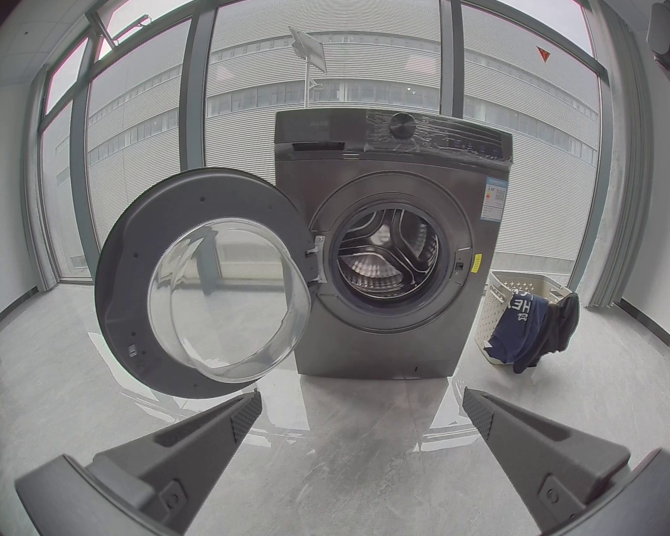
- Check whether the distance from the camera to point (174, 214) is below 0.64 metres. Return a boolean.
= true
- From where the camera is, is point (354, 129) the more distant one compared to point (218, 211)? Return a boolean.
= true
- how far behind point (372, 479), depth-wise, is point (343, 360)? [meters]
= 0.290
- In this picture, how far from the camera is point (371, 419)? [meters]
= 0.587
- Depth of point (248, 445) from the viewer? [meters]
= 0.504
